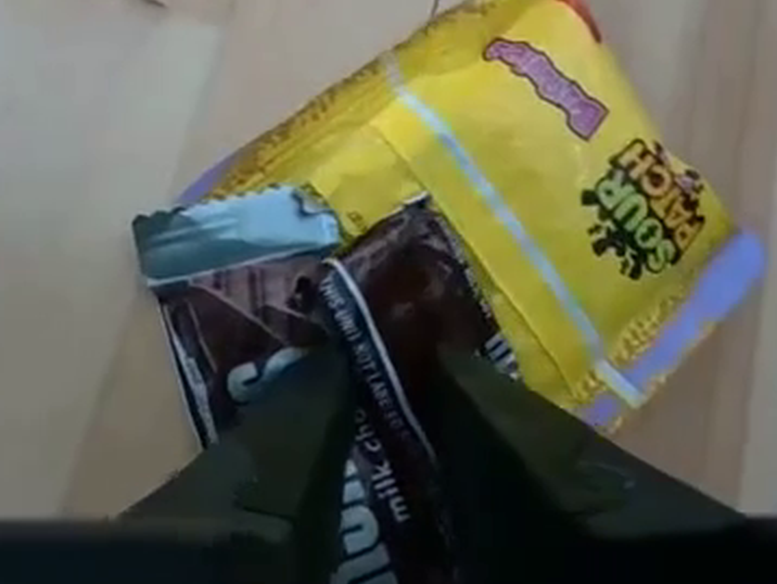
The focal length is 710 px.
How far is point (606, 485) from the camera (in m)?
0.06
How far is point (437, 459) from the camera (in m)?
0.09
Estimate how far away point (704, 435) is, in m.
0.12
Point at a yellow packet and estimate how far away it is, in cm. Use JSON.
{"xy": [487, 120], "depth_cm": 9.8}
